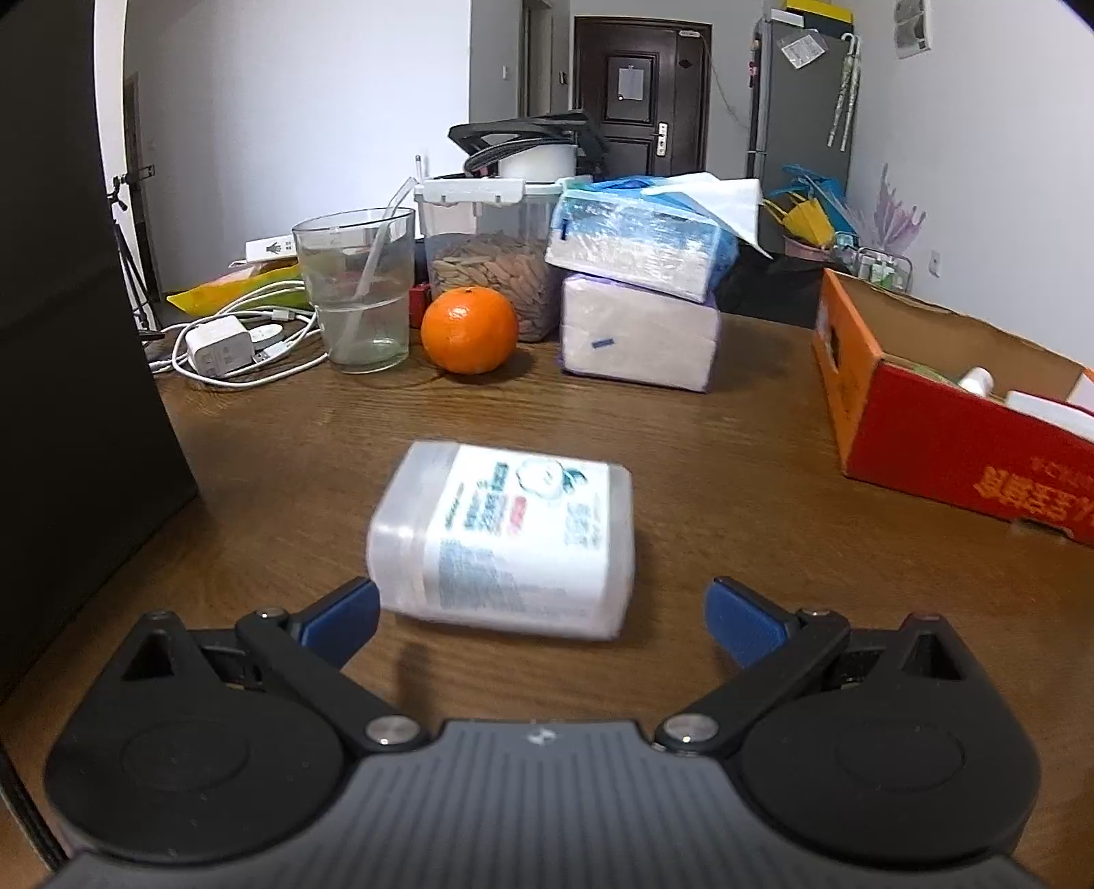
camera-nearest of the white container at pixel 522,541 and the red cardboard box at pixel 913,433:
The white container
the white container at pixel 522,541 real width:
3 inches
